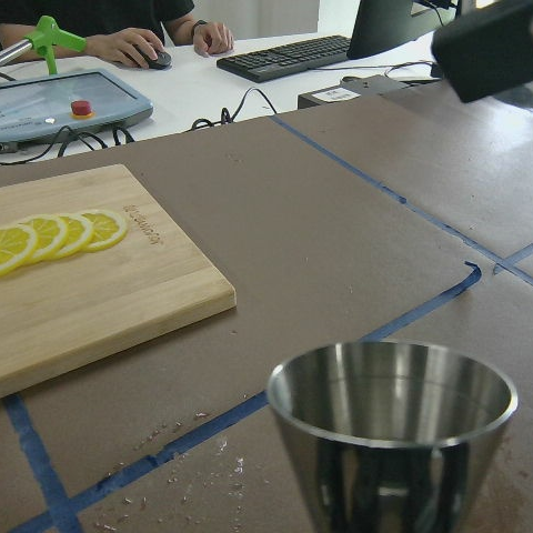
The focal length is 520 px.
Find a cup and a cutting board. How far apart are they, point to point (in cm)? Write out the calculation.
Cup: pixel (391, 426), depth ≈ 15.3 cm
Cutting board: pixel (58, 315), depth ≈ 35.3 cm
Difference in the image plane ≈ 20.7 cm
Depth difference = 35.3 - 15.3 = 20.0 cm
Total distance = √(difference in the image plane² + depth difference²) = √(20.7² + 20.0²) = 28.8 cm
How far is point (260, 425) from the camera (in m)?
0.320
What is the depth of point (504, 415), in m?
0.113
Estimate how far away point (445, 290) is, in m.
0.446
